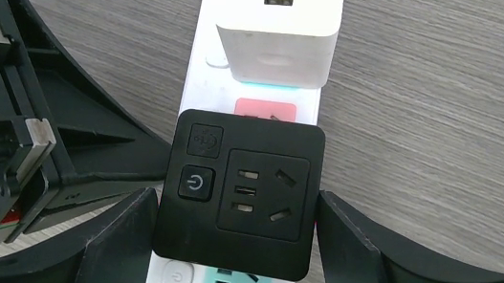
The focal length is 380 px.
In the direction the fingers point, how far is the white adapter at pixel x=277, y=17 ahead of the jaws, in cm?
6.0
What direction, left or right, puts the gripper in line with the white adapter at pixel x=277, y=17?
right
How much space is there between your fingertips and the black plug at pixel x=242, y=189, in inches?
0.5
